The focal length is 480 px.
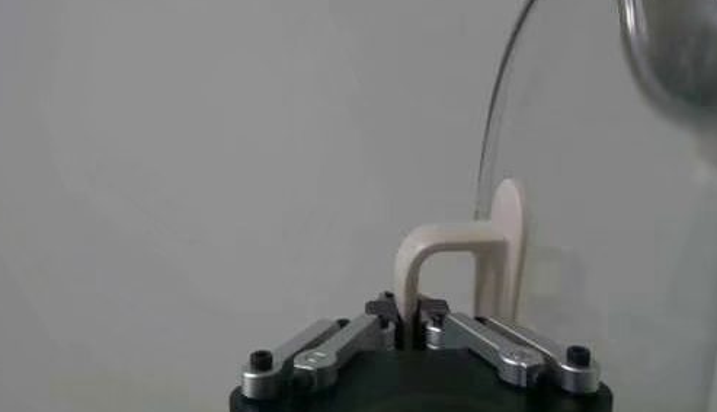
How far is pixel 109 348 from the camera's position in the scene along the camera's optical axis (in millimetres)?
624

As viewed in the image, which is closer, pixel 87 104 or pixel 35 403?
pixel 87 104

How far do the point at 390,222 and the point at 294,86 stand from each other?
0.634ft

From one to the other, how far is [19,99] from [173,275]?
0.296 metres

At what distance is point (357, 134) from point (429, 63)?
4.54 inches

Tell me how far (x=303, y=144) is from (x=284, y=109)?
47mm

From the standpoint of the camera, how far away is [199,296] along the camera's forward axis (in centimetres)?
59.7

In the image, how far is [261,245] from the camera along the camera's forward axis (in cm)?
57.9

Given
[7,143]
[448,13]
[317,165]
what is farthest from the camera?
[7,143]

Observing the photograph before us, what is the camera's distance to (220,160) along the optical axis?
580 millimetres

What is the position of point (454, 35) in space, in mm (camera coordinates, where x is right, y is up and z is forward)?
(107, 189, 520)

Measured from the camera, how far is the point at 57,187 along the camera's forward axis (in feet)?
2.008

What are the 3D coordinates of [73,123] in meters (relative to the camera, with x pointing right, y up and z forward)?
(-0.355, 0.104, 0.604)

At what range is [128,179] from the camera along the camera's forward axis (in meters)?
0.598

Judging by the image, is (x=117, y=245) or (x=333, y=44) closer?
(x=333, y=44)

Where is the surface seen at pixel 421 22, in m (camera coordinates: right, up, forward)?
(0.070, 0.203, 0.522)

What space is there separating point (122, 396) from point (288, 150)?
0.385 m

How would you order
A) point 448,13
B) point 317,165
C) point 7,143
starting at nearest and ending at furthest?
point 448,13, point 317,165, point 7,143

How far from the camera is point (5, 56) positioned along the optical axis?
1.977 ft

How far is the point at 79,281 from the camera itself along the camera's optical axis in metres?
0.618

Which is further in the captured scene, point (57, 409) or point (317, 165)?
point (57, 409)

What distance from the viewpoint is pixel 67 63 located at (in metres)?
0.595

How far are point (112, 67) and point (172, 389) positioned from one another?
1.334 ft
